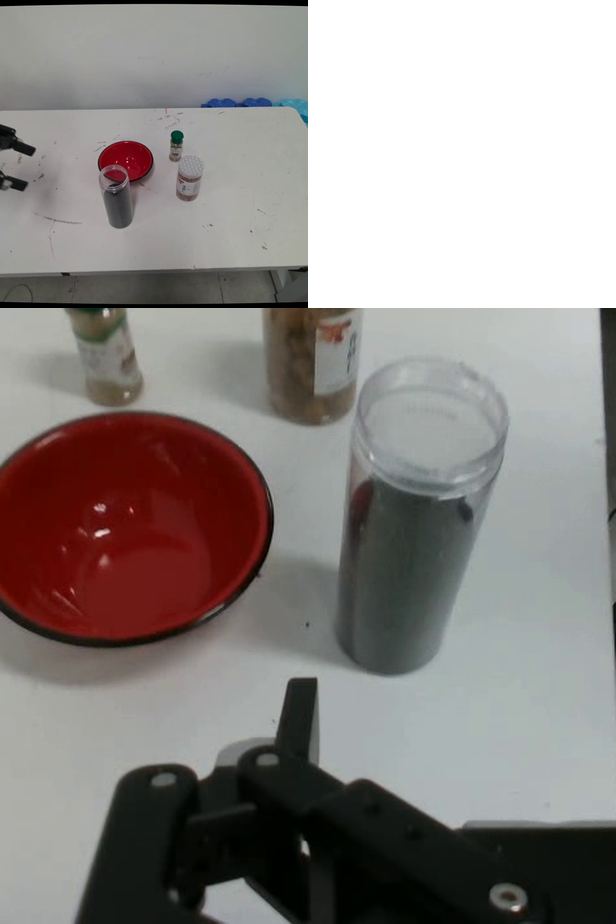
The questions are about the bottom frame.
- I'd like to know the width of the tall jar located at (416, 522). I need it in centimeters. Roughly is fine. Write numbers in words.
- Six centimetres.
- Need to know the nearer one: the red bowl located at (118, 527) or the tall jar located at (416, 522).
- The tall jar.
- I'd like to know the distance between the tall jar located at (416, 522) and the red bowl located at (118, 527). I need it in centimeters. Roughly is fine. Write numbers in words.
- Twenty-three centimetres.
